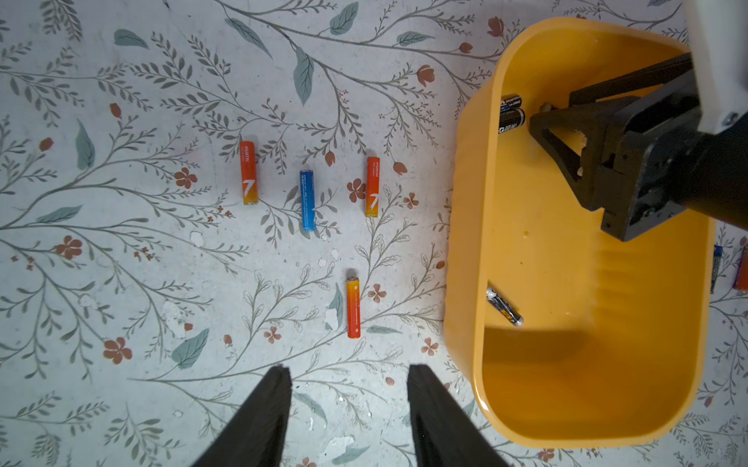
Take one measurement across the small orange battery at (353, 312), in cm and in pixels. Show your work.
Physical size ≈ 4.4 cm
Edges: (352, 277), (354, 337)
Apparent size = √((354 − 352)² + (337 − 277)²) = 60 px
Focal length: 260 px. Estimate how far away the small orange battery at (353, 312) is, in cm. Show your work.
Distance from the camera = focal length × physical size / apparent size = 260 × 4.4 / 60 = 19.1 cm
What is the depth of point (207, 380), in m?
0.20
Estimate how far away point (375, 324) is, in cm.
21.4
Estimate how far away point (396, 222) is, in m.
0.21
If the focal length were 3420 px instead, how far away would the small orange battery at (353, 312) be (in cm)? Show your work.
Distance from the camera = focal length × physical size / apparent size = 3420 × 4.4 / 60 = 250.8 cm
